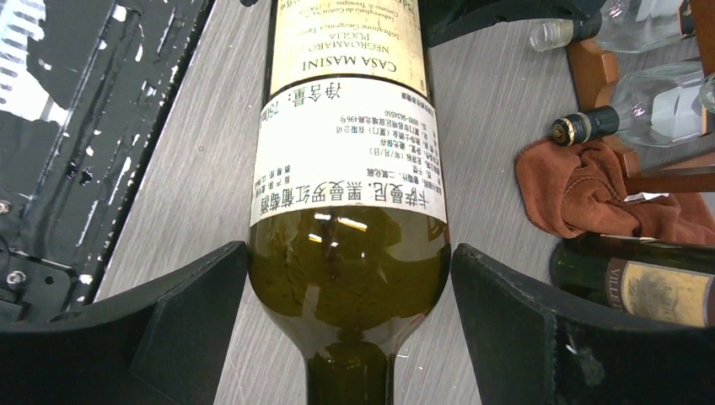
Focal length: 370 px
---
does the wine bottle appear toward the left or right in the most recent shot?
Right.
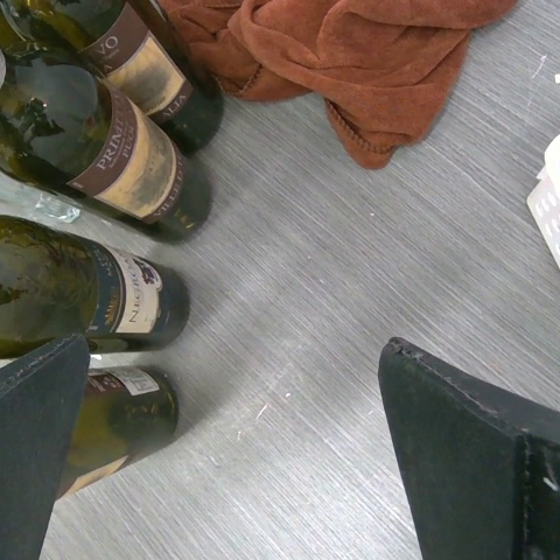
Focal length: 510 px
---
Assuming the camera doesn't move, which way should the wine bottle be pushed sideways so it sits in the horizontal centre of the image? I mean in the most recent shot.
Right.
